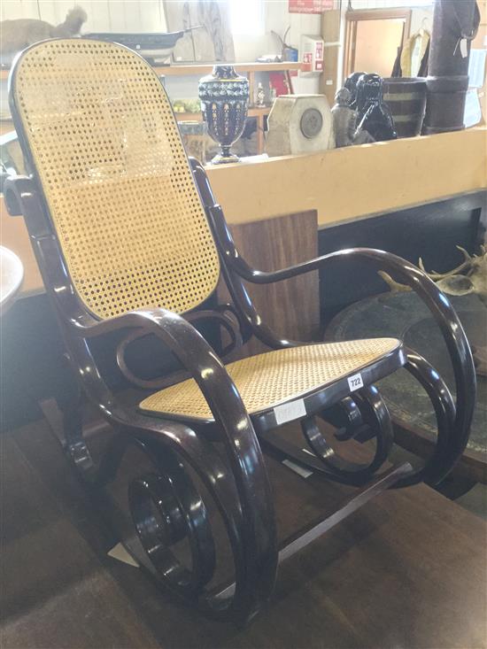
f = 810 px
The camera depth at the black figurine located at (374, 109) is 3.0 m.
The camera depth at the wooden barrel located at (405, 104) is 3.2 m.
The camera depth at the spot at pixel (263, 206) is 2.8 m.
